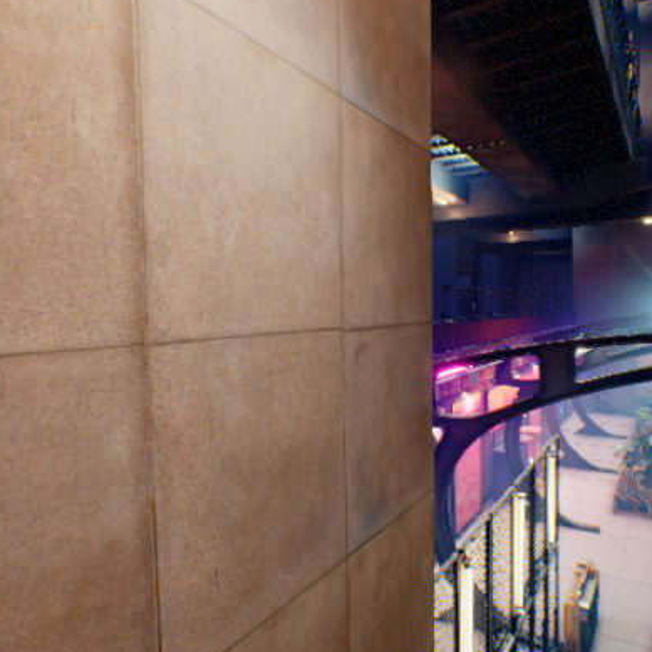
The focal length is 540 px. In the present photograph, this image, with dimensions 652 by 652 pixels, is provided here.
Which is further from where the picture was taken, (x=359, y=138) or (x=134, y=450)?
(x=359, y=138)

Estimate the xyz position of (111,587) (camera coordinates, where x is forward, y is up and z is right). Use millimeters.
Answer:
(2142, -1007, -808)

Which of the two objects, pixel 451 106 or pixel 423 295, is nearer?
pixel 423 295

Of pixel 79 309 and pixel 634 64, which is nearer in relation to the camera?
pixel 79 309

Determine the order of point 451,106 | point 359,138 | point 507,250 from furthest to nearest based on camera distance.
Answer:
1. point 507,250
2. point 451,106
3. point 359,138

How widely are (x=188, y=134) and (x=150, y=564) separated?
6.01 ft

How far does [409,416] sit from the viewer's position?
4.36 metres

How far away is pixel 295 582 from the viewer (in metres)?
3.10

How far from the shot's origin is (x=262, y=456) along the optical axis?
286 centimetres

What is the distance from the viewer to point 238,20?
272 centimetres

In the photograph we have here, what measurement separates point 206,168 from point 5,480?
149 centimetres

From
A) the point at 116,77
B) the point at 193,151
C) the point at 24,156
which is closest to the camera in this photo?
the point at 24,156

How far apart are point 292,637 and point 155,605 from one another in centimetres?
112

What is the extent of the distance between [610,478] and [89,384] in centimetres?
2510

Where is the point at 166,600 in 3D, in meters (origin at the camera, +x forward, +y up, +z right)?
(2.35, -1.18, -0.66)

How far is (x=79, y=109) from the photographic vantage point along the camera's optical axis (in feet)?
6.73

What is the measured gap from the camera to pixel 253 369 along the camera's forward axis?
2.80 meters

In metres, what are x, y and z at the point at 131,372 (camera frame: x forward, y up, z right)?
(2.22, -0.19, -0.75)

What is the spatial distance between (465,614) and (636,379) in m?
6.65

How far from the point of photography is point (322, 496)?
332cm

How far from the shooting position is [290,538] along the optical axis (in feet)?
10.0

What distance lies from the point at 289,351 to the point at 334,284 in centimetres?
61

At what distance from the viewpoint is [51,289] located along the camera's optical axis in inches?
77.3
